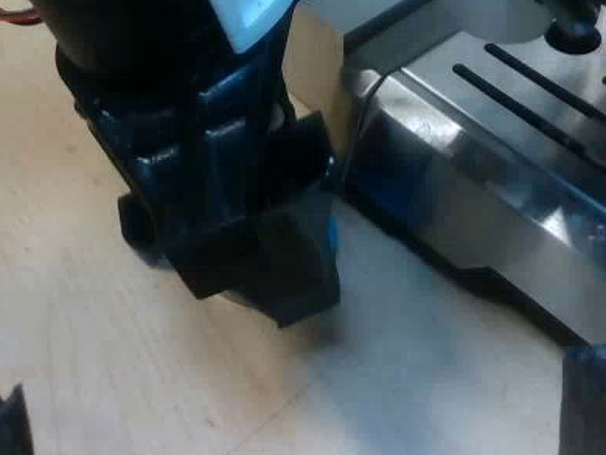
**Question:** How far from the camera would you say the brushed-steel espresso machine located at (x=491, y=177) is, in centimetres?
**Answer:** 29.9 cm.

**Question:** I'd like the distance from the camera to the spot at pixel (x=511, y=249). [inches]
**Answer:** 11.8 in.

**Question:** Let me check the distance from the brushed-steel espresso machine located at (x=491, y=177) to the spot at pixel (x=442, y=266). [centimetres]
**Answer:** 5.4 cm.

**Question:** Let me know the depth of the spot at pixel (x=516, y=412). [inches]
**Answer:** 12.1 in.

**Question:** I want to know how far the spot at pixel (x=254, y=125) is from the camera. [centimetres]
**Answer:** 22.1 cm.

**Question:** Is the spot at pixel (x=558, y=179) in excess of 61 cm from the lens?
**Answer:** Nope.

